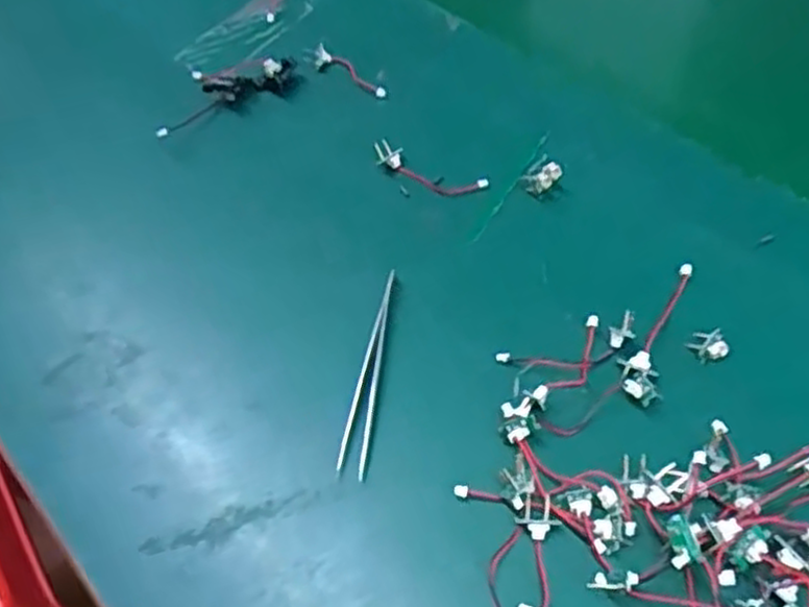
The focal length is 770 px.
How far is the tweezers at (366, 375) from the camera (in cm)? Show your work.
Edges: (396, 278), (357, 480)
Actual size across the view ≈ 8.9 cm
Apparent size = √((396 - 357)² + (480 - 278)²) = 206 px
Distance = focal length · actual size / apparent size = 770 · 8.9 / 206 = 33.3 cm
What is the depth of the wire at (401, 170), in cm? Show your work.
Edges: (374, 150), (486, 191)
Actual size across the view ≈ 6.0 cm
Apparent size = √((486 - 374)² + (191 - 150)²) = 119 px
Distance = focal length · actual size / apparent size = 770 · 6.0 / 119 = 38.8 cm
